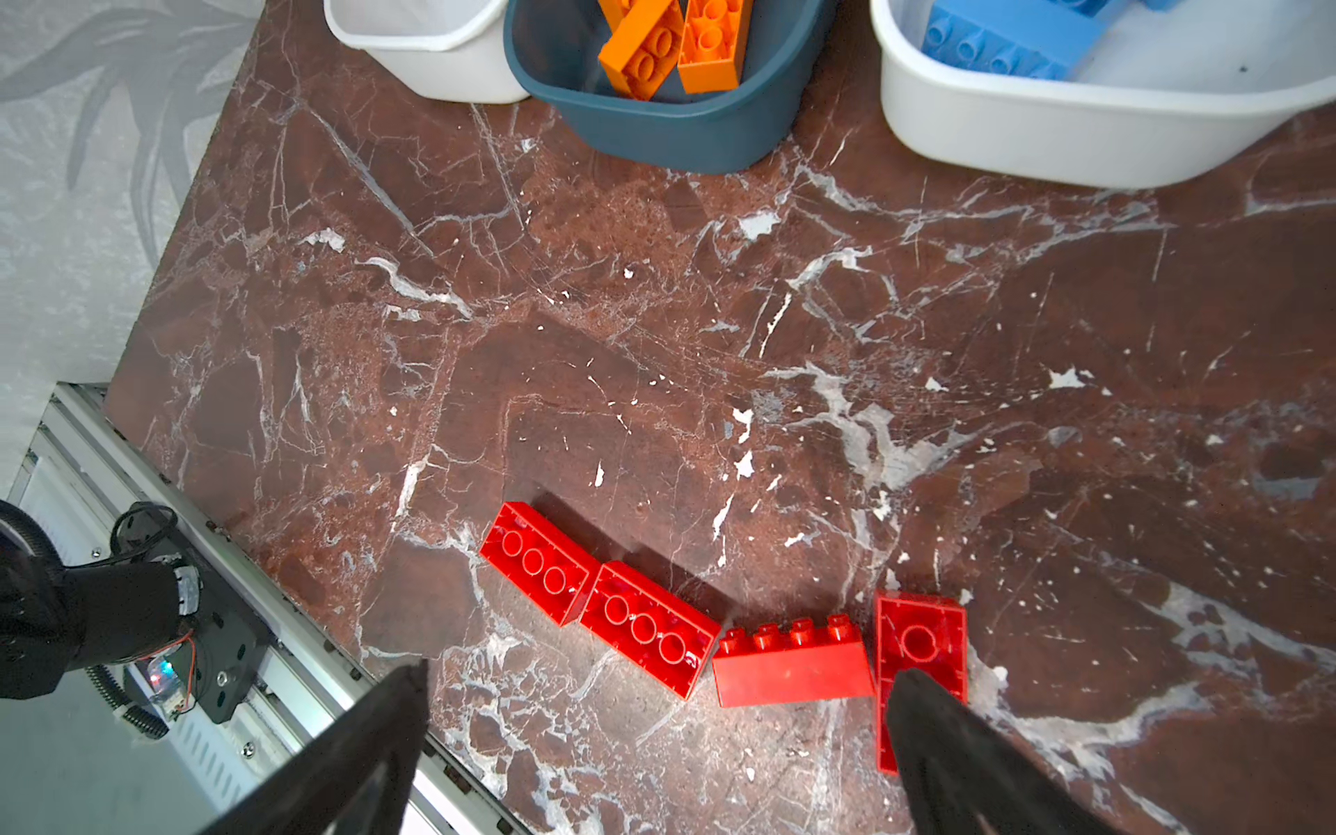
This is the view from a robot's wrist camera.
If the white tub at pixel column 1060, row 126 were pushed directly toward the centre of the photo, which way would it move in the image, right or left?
left

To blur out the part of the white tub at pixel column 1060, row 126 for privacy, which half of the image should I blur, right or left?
right

